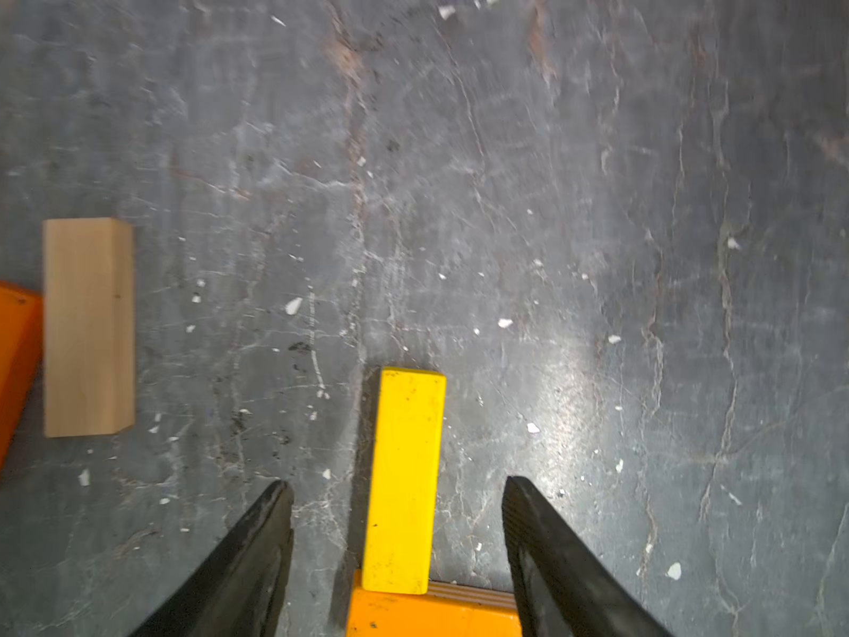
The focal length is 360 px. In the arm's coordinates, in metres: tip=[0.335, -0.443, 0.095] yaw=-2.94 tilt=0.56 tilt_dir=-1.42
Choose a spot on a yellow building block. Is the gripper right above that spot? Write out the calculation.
Yellow building block: pixel (412, 394)
Going straight down, the gripper lands at: (394, 439)
Offset right in the image ~ 0.008 m
Offset up in the image ~ 0.019 m
Image right, in the arm's axes = (cos(yaw), sin(yaw)) = (cos(-2.94), sin(-2.94)) = (-0.980, -0.200)
Image up, in the arm's axes = (-sin(yaw), cos(yaw)) = (0.200, -0.980)
Move = offset right * image right + offset up * image up = 0.008 * (-0.980, -0.200) + 0.019 * (0.200, -0.980) = (-0.004, -0.020) m
Target = tip + move = (0.335, -0.443) + (-0.004, -0.020) = (0.331, -0.463) m
Length of the move = sqrt((-0.004)**2 + (-0.020)**2) = 0.02040 m
Lined up (within 0.02 m)? 0.02040 >= 0.02, so no
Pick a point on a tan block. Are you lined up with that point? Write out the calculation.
Tan block: pixel (89, 246)
Going straight down, the gripper lands at: (394, 439)
Offset right in the image ~ -0.133 m
Offset up in the image ~ 0.080 m
Image right, in the arm's axes = (cos(yaw), sin(yaw)) = (cos(-2.94), sin(-2.94)) = (-0.980, -0.200)
Image up, in the arm's axes = (-sin(yaw), cos(yaw)) = (0.200, -0.980)
Move = offset right * image right + offset up * image up = -0.133 * (-0.980, -0.200) + 0.080 * (0.200, -0.980) = (0.146, -0.052) m
Target = tip + move = (0.335, -0.443) + (0.146, -0.052) = (0.481, -0.495) m
Length of the move = sqrt(0.146**2 + (-0.052)**2) = 0.155 m
Lined up (within 0.02 m)? 0.155 >= 0.02, so no
